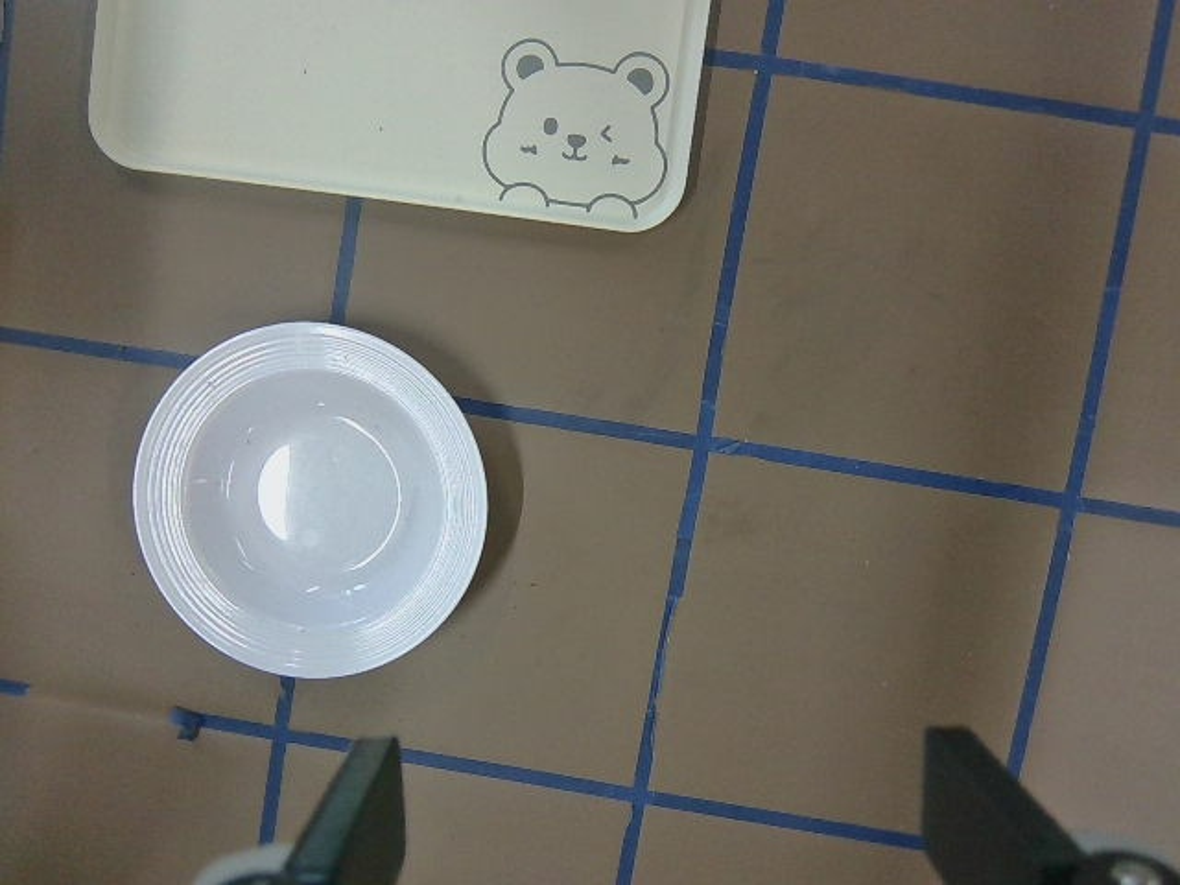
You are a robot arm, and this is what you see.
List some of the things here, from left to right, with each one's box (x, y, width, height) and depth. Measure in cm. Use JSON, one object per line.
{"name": "cream plastic tray", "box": [88, 0, 622, 230], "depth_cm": 53.5}
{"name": "white plate", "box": [133, 323, 354, 354], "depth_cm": 55.4}

